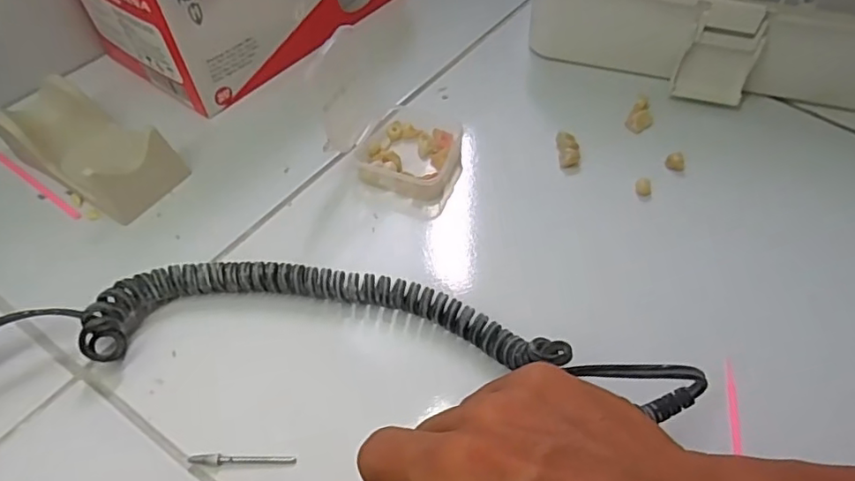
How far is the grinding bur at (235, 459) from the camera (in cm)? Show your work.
Edges: (187, 459), (296, 459)
Physical span ≈ 4.7 cm
Span in the image = 296 - 187 = 109 px
Focal length ≈ 580 px
Depth = focal length * physical span / span in the image = 580 * 4.7 / 109 = 25.0 cm
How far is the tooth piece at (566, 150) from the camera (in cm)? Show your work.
Edges: (565, 131), (570, 169)
Physical span ≈ 2.4 cm
Span in the image = sqrt((570 - 565)^2 + (169 - 131)^2) = 38 px
Depth = focal length * physical span / span in the image = 580 * 2.4 / 38 = 36.6 cm
